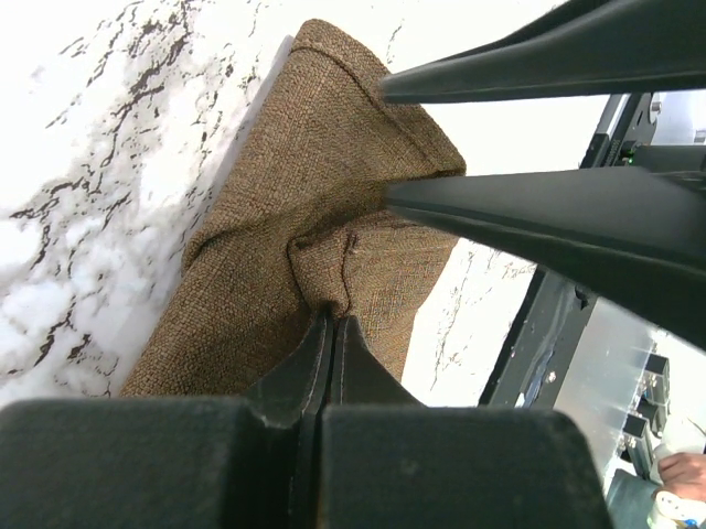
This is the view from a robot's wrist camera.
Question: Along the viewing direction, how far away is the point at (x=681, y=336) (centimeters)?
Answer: Approx. 7.2cm

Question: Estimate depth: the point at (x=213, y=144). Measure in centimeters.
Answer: Approx. 11.8cm

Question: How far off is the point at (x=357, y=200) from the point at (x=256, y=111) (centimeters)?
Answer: Approx. 4.0cm

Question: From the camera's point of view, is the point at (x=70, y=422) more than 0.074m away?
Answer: No

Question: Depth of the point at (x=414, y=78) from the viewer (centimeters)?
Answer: Approx. 9.0cm

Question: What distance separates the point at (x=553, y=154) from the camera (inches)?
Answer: Approx. 11.1in

